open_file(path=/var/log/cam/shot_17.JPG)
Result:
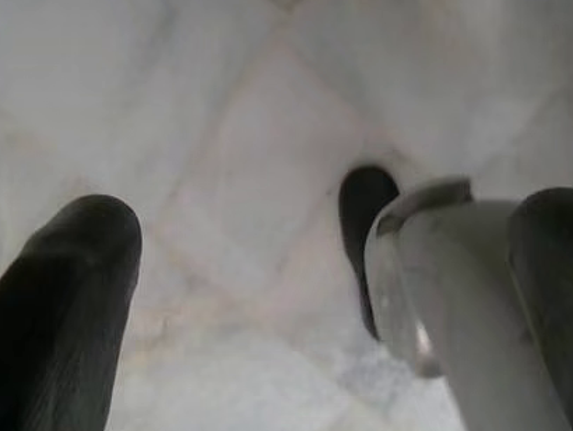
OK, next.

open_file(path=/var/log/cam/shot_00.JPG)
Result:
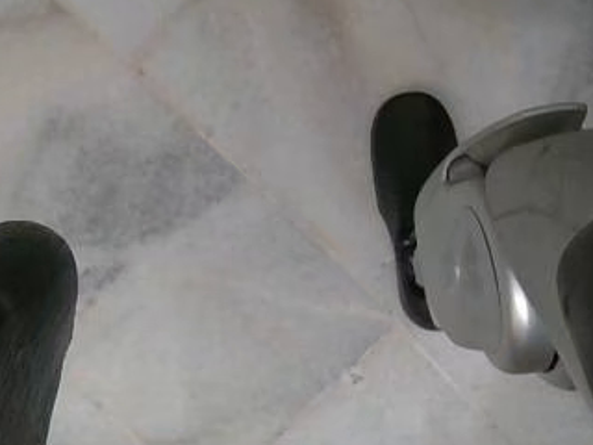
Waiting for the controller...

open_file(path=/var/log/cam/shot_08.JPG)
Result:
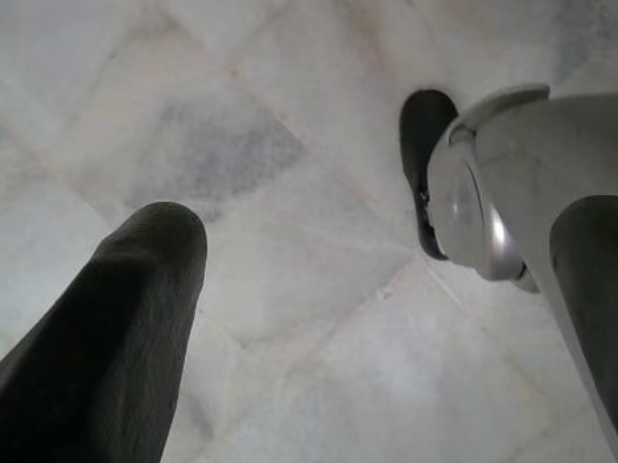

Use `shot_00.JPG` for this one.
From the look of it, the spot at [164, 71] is 590 millimetres from the camera.
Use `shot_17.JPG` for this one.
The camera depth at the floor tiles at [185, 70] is 578 millimetres.
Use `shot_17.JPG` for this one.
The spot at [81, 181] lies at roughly 600 millimetres from the camera.
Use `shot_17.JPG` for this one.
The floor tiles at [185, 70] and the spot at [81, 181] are 161 millimetres apart.
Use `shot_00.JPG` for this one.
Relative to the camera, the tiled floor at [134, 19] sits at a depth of 585 millimetres.
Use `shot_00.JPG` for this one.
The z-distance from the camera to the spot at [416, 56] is 577 millimetres.
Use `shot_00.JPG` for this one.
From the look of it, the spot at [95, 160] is 604 millimetres from the camera.
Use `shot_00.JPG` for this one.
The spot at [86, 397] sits 635 millimetres from the camera.
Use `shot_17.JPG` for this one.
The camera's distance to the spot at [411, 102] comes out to 570 millimetres.
